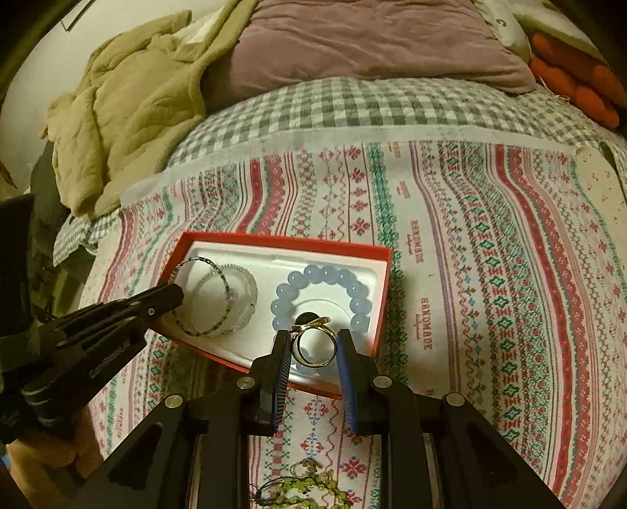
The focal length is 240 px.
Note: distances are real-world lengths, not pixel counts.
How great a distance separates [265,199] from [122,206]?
1.025 ft

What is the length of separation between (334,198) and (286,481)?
26.5 centimetres

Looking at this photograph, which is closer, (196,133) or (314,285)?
(314,285)

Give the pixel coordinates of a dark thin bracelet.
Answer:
(204, 260)

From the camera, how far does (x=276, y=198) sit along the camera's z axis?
0.279 meters

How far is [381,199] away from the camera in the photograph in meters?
0.225

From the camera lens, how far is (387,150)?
0.236m

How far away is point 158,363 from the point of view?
7.59 inches

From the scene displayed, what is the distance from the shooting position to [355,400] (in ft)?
0.232

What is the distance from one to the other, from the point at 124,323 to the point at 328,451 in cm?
15.7

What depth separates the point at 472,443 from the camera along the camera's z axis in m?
0.047

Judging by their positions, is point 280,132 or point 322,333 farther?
point 280,132

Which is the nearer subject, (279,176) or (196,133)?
(279,176)

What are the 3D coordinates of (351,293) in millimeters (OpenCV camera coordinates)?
(23, 11, 151)

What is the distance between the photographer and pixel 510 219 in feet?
0.574

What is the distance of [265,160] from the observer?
0.275 meters

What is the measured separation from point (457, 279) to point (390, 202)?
98 mm

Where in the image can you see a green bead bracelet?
(306, 486)

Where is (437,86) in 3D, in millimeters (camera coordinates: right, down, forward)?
(210, -323, 277)

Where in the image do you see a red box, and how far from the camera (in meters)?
[282,241], 0.170 meters

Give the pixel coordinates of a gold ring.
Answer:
[313,345]

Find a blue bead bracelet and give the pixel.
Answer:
(325, 271)
